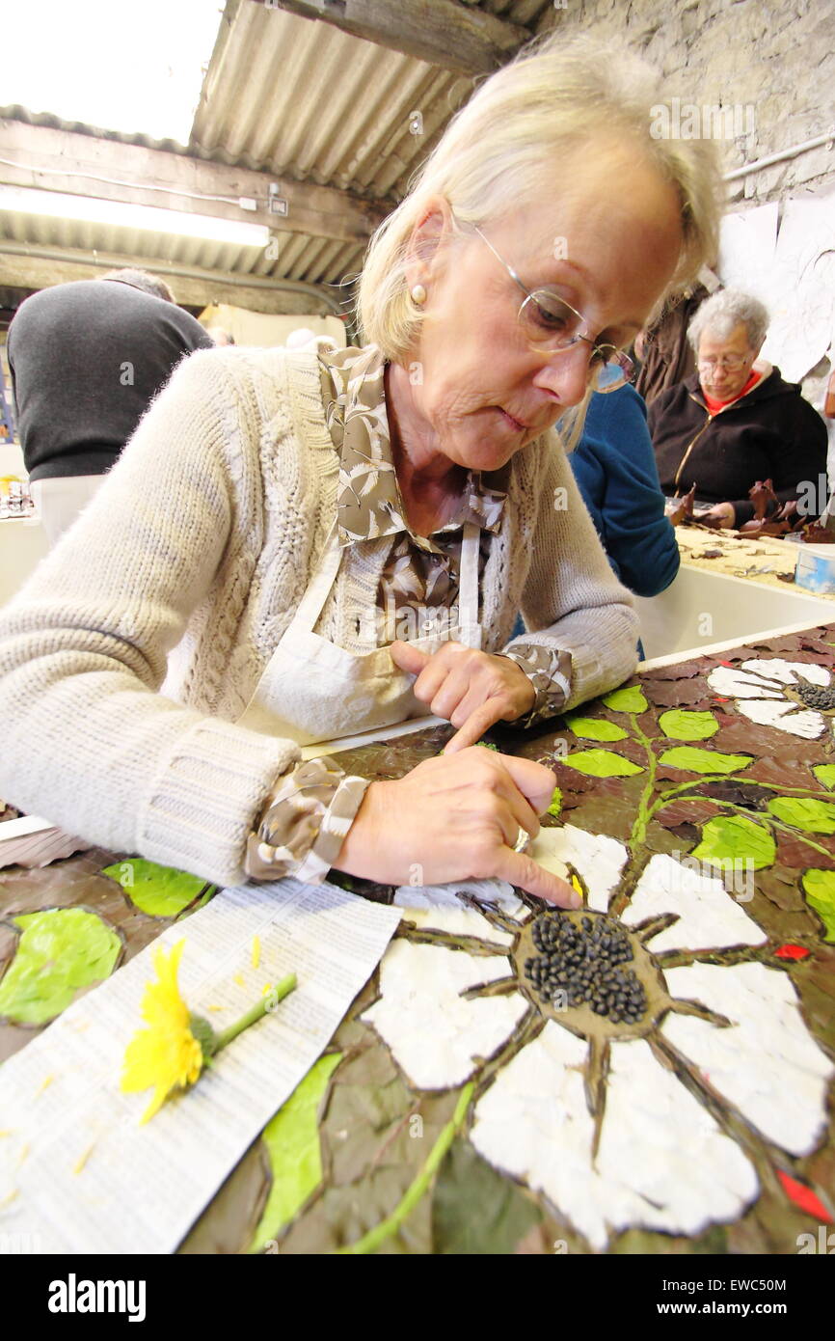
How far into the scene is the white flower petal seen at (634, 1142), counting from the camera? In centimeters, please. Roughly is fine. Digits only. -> 30
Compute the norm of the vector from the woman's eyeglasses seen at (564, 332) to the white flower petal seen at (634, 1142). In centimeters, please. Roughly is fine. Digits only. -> 44
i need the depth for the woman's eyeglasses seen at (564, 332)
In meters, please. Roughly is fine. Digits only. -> 0.48
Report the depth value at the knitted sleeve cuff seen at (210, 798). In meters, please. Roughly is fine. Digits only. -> 0.39
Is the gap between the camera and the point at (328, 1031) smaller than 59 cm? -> Yes
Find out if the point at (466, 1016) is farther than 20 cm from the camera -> Yes
